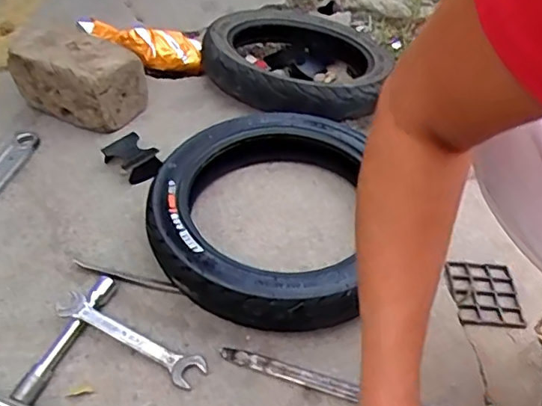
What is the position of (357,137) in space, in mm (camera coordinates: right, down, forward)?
(123, -93, 823)

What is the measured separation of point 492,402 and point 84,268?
1.637 feet

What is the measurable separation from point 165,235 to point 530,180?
0.399 meters

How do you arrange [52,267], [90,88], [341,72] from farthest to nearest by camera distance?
1. [341,72]
2. [90,88]
3. [52,267]

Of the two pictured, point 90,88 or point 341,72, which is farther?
point 341,72

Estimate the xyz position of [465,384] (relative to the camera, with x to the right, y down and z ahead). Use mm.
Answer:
(218, 205, 648)

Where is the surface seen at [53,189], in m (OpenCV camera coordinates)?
(-0.301, -0.019, 0.803)

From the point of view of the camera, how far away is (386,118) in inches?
14.93

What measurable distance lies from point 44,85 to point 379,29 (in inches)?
27.76

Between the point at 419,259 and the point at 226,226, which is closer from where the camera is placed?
the point at 419,259

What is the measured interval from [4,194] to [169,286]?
274mm

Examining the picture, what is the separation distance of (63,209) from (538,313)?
2.079 feet

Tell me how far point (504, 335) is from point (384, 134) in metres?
0.421

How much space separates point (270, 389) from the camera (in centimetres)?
63.1

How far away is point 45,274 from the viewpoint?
0.711 m

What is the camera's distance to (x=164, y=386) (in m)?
0.630

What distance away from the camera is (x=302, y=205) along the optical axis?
81.6cm

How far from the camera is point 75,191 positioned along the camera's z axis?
0.808 metres

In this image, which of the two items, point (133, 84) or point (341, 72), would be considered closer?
point (133, 84)

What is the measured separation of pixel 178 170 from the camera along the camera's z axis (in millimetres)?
754

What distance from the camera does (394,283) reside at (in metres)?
0.395

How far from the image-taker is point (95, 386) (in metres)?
0.629

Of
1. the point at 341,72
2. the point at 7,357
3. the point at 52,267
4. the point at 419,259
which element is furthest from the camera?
the point at 341,72
